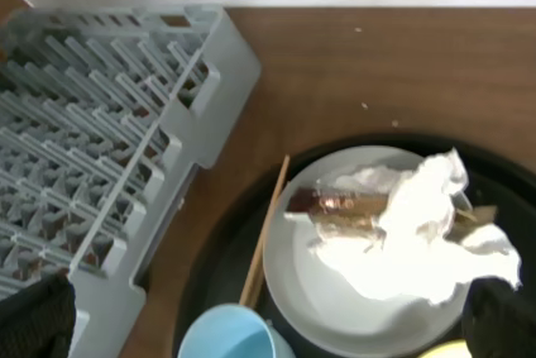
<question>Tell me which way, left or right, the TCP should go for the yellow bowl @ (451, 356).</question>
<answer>Going by the photo, right.</answer>
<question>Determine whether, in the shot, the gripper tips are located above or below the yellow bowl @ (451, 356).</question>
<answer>In the shot, the gripper tips are above the yellow bowl @ (451, 356).</answer>
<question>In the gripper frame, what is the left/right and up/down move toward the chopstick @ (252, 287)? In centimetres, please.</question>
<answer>Shift 1.5 cm left and 20.7 cm down.</answer>
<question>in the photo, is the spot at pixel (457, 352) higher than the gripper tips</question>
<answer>No.</answer>
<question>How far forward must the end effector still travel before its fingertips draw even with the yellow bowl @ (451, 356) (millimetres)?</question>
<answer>Looks like 115 mm.</answer>
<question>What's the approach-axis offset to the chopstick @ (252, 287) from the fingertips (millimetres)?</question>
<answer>221 mm ahead.</answer>
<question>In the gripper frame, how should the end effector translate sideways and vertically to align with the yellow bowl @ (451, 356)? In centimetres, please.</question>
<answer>You'd move 12.1 cm right and 16.5 cm down.</answer>
